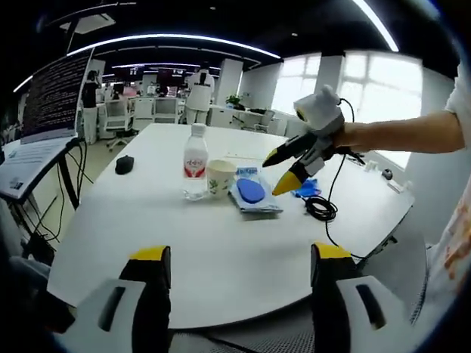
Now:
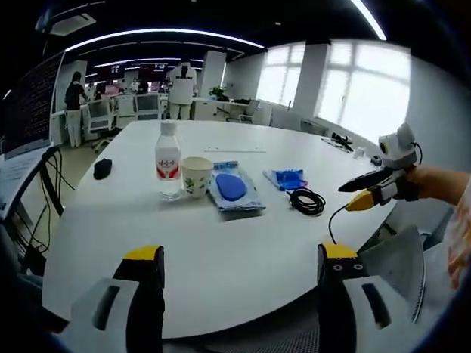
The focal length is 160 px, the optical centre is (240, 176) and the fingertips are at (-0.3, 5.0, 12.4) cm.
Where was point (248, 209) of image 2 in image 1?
[267, 211]
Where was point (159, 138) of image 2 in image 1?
[189, 139]
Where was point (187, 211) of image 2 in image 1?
[209, 210]
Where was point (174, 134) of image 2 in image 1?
[203, 137]
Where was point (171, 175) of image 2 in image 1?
[198, 175]
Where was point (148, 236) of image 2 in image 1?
[167, 231]
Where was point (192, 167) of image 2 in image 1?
[218, 169]
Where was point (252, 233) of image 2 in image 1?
[268, 235]
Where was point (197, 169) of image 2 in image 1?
[223, 171]
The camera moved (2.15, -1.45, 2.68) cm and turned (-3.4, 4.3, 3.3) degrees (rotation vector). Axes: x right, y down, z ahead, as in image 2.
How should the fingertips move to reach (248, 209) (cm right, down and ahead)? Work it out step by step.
Match in image 1: (267, 211)
Lens distortion: small
Without the rotation = (267, 211) rotated by (3.4, -4.3, -3.3) degrees = (256, 200)
Parallax in y = 200 − 209 = -9 px, too small to triangulate
Estimated depth ≈ 36.4 cm
Right of the camera = (x − centre x) × depth / focal length = (248 − 240) × 36.4 / 160 = 1.8 cm
Down from the camera = (y − centre y) × depth / focal length = (209 − 176) × 36.4 / 160 = 7.5 cm
Offset = (right, down, depth) − fingertips = (1.8, 7.5, 36.4) − (-0.3, 5.0, 12.4) = (2.1, 2.5, 24.0) cm
Would the fingertips close on that exact spot? no
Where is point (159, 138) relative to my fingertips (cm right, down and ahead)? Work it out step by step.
Match in image 1: (189, 139)
Lens distortion: too large to triangulate
Estimated depth ≈ 27.2 cm
Right of the camera ≈ -15.6 cm
Down from the camera ≈ -7.3 cm
Offset = (right, down, depth) − fingertips = (-15.6, -7.3, 27.2) − (-0.3, 5.0, 12.4) = (-15.3, -12.3, 14.8) cm
Would the fingertips close on that exact spot? no
